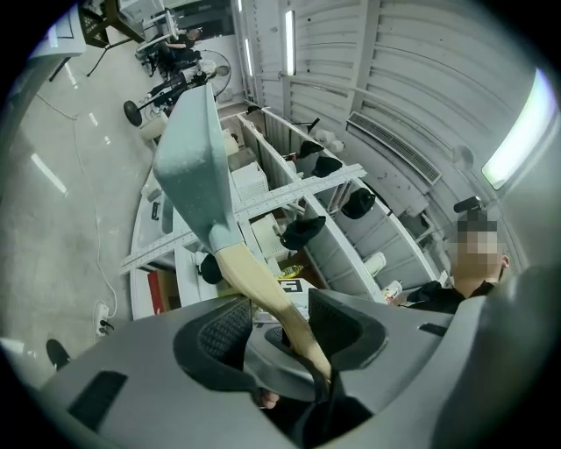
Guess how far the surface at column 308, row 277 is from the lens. About 1.175 m.
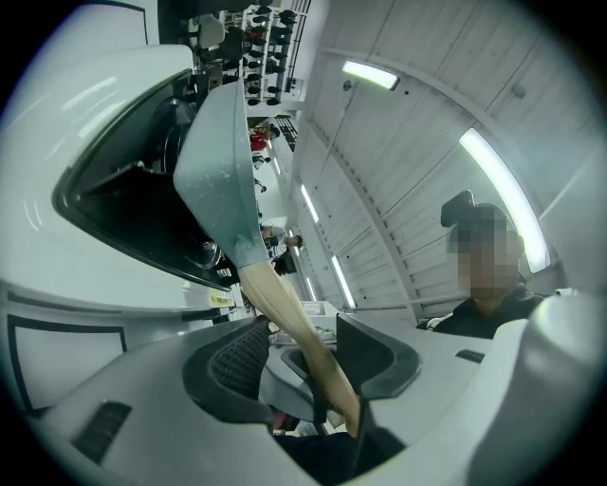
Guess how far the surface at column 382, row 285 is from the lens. About 2.485 m.
